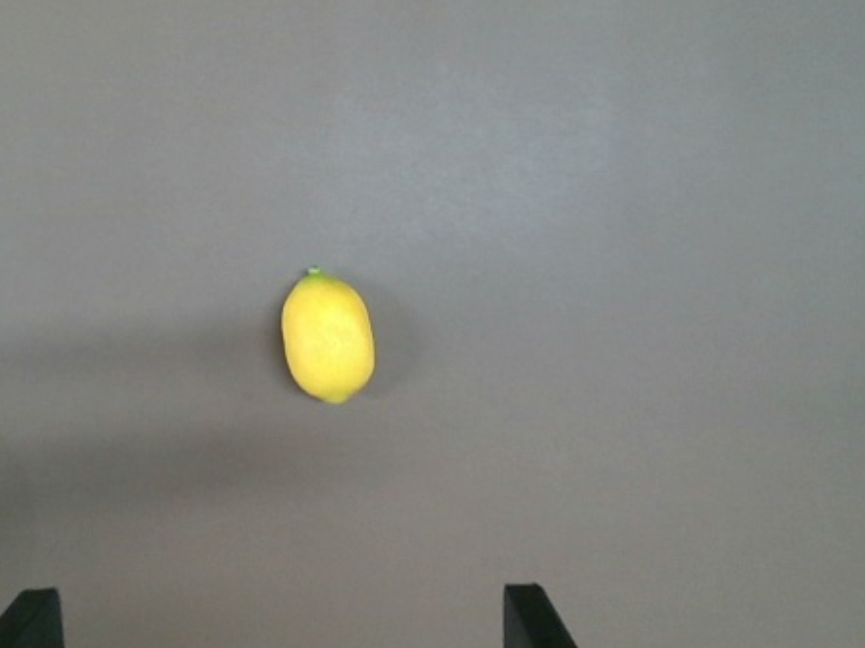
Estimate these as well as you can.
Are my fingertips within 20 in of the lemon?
yes
